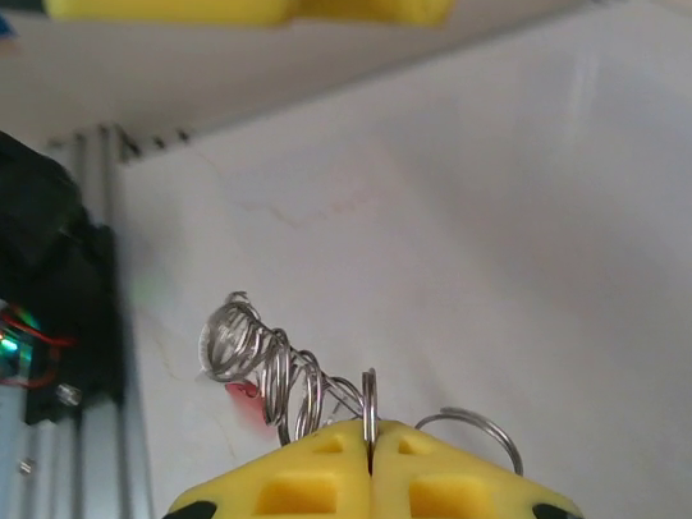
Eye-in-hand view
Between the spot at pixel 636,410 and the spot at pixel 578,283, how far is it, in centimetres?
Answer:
I'd say 10.3 centimetres.
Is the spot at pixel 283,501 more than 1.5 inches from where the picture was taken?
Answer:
Yep
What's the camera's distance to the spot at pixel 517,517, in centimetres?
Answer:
Close to 5.9 centimetres.
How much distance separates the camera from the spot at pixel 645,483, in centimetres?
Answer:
The spot at pixel 645,483 sits about 26.5 centimetres away.
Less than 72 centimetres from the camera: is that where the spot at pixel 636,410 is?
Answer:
Yep
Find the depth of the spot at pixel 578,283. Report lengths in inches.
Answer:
14.3 inches or so.
